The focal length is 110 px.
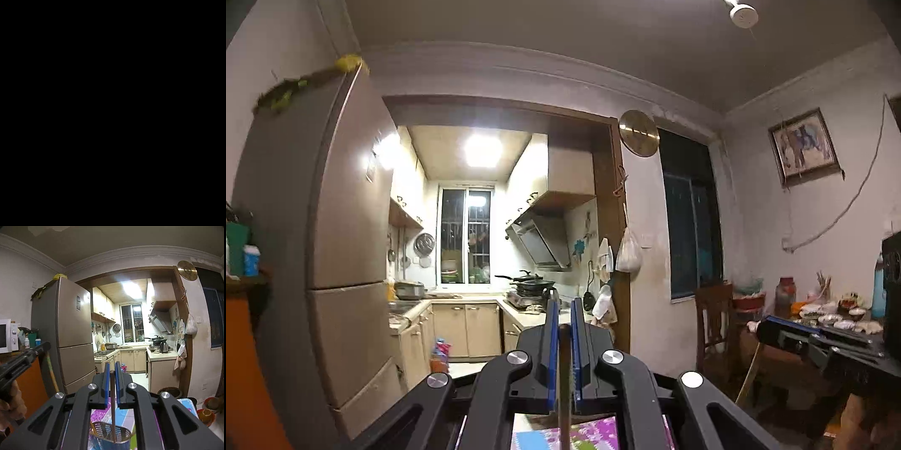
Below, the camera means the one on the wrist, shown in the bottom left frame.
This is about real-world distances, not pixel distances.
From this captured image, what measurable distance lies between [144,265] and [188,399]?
164.1cm

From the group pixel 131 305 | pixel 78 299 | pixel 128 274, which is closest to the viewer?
pixel 78 299

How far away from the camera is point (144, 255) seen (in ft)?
3.950

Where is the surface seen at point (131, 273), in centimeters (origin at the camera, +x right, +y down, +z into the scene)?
(29.1, -96.1, 134.3)

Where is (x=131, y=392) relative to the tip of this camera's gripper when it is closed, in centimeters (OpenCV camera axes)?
(1.3, 0.3, -5.5)

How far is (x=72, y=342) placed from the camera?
989mm

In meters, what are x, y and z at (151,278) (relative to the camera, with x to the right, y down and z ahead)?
(0.645, -0.992, 1.470)

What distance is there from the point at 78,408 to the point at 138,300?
3.681 m

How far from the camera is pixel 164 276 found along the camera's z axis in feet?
4.409

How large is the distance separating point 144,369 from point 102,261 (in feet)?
9.497

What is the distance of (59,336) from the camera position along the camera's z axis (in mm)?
833

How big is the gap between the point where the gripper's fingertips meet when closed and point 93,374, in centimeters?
125.0

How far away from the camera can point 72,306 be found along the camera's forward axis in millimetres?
992

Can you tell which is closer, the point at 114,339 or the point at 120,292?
the point at 120,292

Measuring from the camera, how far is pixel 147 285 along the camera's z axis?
7.104 ft

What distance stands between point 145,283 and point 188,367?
1.987 meters

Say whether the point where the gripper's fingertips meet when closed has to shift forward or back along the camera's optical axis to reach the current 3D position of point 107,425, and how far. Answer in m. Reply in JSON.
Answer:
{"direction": "forward", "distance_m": 0.148}

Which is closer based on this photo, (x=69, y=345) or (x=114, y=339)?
(x=69, y=345)

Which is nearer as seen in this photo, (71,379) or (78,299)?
(71,379)

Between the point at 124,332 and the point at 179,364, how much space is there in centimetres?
252.2

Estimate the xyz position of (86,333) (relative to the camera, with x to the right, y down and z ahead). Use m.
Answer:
(-0.300, -0.051, 1.235)

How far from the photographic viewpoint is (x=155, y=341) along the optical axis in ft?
6.772

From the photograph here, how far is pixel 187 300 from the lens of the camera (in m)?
1.072

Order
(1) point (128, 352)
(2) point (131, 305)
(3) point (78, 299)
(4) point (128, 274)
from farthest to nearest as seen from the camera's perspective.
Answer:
1. (2) point (131, 305)
2. (1) point (128, 352)
3. (4) point (128, 274)
4. (3) point (78, 299)

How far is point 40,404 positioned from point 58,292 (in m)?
1.114

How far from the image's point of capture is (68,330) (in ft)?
3.086

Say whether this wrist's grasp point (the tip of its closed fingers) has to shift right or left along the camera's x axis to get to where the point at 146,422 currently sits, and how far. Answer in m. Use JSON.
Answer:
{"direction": "right", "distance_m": 0.017}
